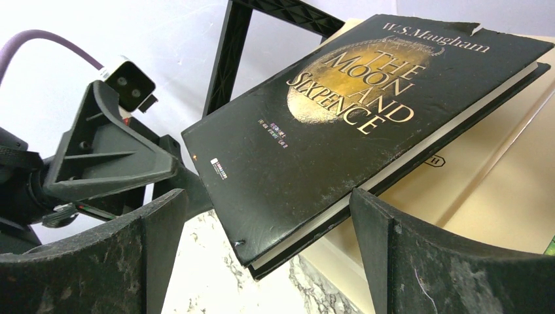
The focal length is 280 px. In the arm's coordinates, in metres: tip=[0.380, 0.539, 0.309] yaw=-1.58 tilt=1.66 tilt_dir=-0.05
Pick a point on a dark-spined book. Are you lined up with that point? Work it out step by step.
Dark-spined book: pixel (347, 119)
Spot straight below the gripper: (271, 201)
Offset right in the picture ≈ 0.052 m
Offset up in the picture ≈ 0.048 m
Picture right, in the arm's axes = (cos(yaw), sin(yaw)) = (cos(-1.58), sin(-1.58)) = (-0.009, -1.000)
Picture up, in the arm's axes = (-sin(yaw), cos(yaw)) = (1.000, -0.009)
Move = offset right * picture right + offset up * picture up = 0.052 * (-0.009, -1.000) + 0.048 * (1.000, -0.009) = (0.048, -0.052) m
Goal = tip + move = (0.380, 0.539) + (0.048, -0.052) = (0.428, 0.487) m
Distance to move = sqrt(0.048^2 + (-0.052)^2) = 0.071 m
Lined up (within 0.02 m)? 0.071 >= 0.02, so no
